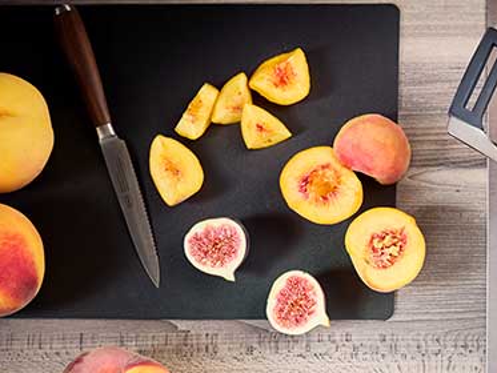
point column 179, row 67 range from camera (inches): 49.8
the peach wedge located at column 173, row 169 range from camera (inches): 48.3
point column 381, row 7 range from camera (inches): 50.1
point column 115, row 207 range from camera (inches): 48.8
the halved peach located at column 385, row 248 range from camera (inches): 47.1
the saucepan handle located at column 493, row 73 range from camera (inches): 42.0
